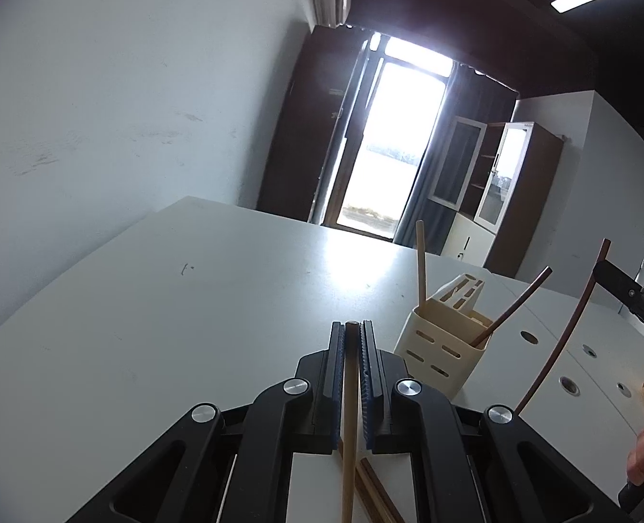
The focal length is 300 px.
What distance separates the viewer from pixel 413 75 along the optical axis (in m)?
2.782

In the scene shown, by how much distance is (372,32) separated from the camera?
253.2cm

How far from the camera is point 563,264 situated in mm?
1895

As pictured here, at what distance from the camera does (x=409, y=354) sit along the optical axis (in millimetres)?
259

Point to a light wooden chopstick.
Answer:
[349,423]

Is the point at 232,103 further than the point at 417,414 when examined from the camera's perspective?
Yes

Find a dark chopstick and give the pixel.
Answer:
(513, 307)

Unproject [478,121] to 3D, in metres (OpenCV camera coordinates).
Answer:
(1.753, -1.619, 2.732)

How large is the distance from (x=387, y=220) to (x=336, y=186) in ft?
2.456

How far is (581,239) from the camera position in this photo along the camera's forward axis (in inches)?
70.59

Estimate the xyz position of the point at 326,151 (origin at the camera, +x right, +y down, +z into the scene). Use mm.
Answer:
(21, -850, 2173)

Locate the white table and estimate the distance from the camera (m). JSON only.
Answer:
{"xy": [178, 307], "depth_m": 0.439}

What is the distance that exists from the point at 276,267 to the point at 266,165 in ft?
5.903

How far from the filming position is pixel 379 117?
3029 millimetres

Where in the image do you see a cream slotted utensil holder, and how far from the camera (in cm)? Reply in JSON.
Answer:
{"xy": [442, 346], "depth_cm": 23.7}

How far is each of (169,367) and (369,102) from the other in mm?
3335

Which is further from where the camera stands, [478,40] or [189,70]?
[478,40]

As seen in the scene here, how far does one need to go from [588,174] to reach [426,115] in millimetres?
1931

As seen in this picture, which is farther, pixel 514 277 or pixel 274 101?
pixel 514 277

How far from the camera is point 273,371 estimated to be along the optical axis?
1.246ft

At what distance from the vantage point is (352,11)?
2.189 meters
